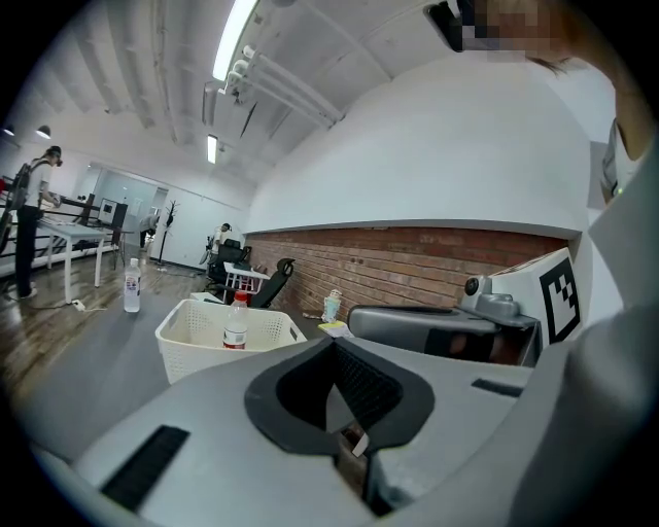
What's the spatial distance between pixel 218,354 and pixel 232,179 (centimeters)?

about 539.7 cm

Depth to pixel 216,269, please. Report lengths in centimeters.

about 257.4 cm

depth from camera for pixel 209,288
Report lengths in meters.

about 2.712 m

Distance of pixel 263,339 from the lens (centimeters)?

about 51.5 cm

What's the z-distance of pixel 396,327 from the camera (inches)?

about 3.8 in

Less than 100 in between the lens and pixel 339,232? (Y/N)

Y

